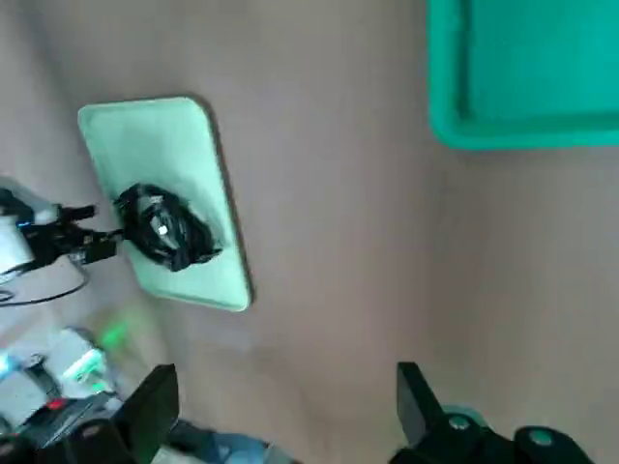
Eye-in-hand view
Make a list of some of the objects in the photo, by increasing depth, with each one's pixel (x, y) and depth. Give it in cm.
- light green tray: [504, 73]; 37.1 cm
- light green tray: [169, 144]; 58.2 cm

